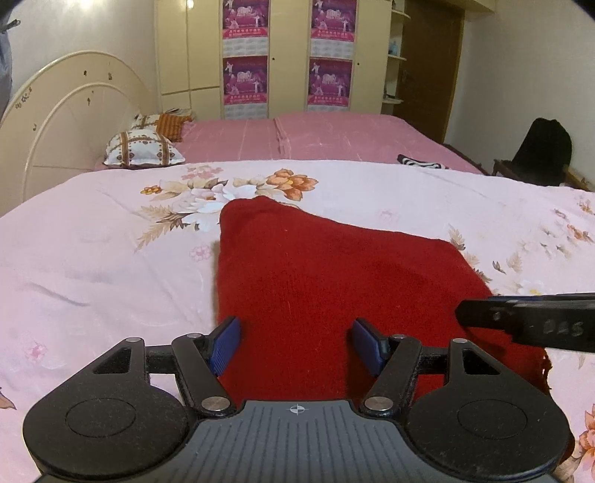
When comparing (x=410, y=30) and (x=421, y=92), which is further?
(x=421, y=92)

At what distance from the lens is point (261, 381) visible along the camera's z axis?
0.410 feet

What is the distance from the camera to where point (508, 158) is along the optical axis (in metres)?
2.131

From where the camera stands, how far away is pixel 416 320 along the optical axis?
0.517ft

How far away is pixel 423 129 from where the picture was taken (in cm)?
294.6

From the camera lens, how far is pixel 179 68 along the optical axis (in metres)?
1.844

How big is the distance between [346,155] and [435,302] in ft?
3.444

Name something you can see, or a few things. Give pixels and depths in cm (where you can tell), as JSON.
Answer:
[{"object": "dark brown wooden door", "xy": [427, 62], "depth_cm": 236.1}, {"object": "plain pink quilted bed", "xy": [327, 137], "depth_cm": 129.4}, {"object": "fuzzy red knit garment", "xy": [327, 282], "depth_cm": 17.0}, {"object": "cream arched wooden headboard", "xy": [67, 123]}, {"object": "white patterned pillow", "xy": [143, 148], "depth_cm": 103.0}, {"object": "pale pink floral bedspread", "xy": [93, 260], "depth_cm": 24.4}]

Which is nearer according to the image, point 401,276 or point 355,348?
point 355,348

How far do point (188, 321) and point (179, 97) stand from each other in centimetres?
253.1

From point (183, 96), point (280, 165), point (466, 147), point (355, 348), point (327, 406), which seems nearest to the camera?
point (327, 406)

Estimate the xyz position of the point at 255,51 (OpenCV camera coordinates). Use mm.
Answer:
(-353, -1740, 1866)

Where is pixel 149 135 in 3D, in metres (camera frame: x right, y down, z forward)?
(-0.702, -0.576, 1.095)

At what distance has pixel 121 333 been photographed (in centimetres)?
18.6

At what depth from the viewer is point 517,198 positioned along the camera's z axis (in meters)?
0.426

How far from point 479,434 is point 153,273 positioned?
10.43 inches

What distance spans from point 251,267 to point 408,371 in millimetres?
129

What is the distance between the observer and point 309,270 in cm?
17.7
